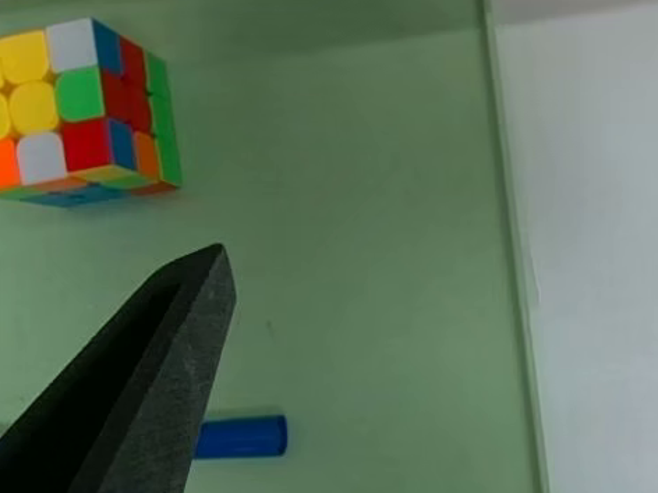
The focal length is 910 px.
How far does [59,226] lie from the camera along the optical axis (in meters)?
0.419

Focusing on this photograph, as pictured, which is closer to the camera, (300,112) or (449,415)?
(449,415)

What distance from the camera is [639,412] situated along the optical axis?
34.5 centimetres

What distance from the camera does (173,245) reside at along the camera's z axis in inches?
15.88

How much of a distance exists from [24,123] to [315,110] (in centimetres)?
11.0

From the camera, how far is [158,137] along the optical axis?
1.280 feet

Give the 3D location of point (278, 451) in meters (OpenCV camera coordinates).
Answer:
(-0.020, 0.084, 0.374)

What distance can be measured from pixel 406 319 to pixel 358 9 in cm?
13.1

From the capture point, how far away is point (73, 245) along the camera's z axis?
416 mm

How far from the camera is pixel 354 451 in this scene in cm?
37.6

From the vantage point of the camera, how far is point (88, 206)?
0.415 m

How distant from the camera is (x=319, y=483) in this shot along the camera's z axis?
0.379m

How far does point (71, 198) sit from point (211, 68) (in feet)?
0.258

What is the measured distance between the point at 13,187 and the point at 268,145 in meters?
0.098

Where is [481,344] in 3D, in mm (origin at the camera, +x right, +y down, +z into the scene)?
(63, 40, 364)

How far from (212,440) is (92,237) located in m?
0.104

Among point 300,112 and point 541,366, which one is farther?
point 300,112

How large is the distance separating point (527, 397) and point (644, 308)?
0.060 m

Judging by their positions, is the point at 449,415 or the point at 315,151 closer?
the point at 449,415

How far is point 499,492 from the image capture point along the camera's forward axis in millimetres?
357

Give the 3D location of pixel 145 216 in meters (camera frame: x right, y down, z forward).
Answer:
(-0.076, -0.012, 0.408)
